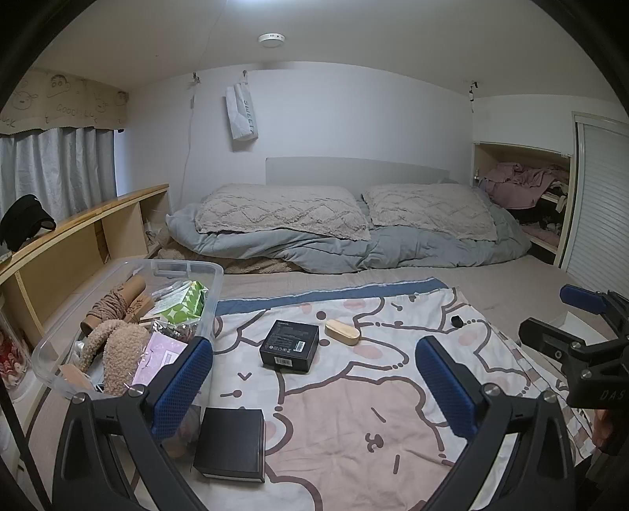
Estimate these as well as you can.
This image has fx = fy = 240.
[request] What is the true 3D distance from the spot at (365, 100) to the spot at (145, 303)? Report lengths in cm. Format: JSON
[reply] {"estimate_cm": 137}
[request] Estimate how far from the lens the spot at (463, 423) is. Report lengths in cm. Format: JSON
[reply] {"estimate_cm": 6}
[request] whats closer to the camera the spot at (365, 100) or the spot at (137, 208)
Format: JSON
[reply] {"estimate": "spot at (137, 208)"}
